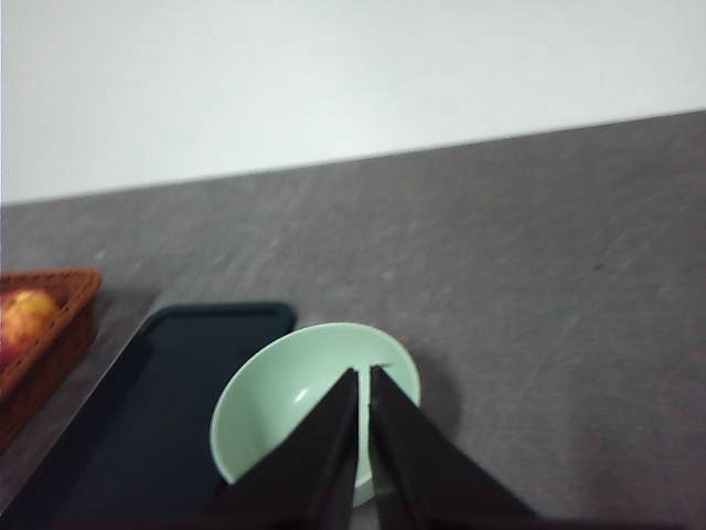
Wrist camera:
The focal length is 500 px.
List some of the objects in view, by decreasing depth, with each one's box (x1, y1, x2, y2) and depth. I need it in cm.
- red yellow fruit: [0, 289, 60, 370]; 45.5 cm
- brown basket: [0, 268, 101, 453]; 42.1 cm
- black tray: [0, 303, 295, 528]; 38.6 cm

